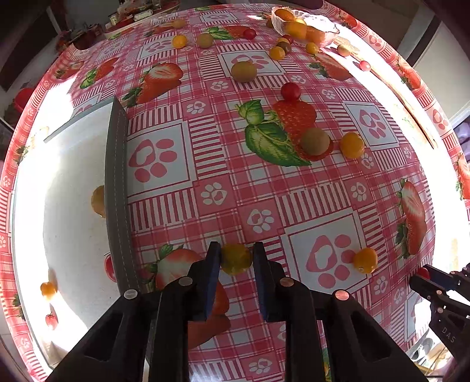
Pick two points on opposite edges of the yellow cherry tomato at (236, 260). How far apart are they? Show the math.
True size ≈ 2.2 cm
Edge pixels: (236, 243), (236, 275)
Size in the image = 275 - 243 = 32 px
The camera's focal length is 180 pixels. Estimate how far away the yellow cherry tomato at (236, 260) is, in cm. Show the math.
Depth = focal length · true size / size in the image = 180 · 2.2 / 32 = 12.4 cm
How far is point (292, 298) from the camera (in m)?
0.065
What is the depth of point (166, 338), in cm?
4.4
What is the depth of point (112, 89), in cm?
17.8
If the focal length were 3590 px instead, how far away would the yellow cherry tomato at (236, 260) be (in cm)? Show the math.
Depth = focal length · true size / size in the image = 3590 · 2.2 / 32 = 246.8 cm
